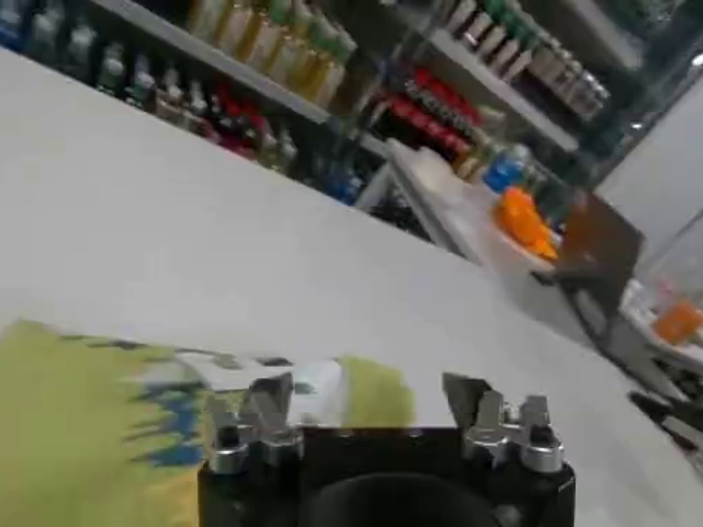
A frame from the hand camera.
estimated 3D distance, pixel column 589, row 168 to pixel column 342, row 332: 6 ft
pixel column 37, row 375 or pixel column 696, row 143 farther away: pixel column 696, row 143
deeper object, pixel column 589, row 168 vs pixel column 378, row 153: pixel column 589, row 168
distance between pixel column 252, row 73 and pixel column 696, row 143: 9 ft
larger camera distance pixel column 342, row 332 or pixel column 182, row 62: pixel column 182, row 62
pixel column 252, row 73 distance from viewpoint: 4 ft
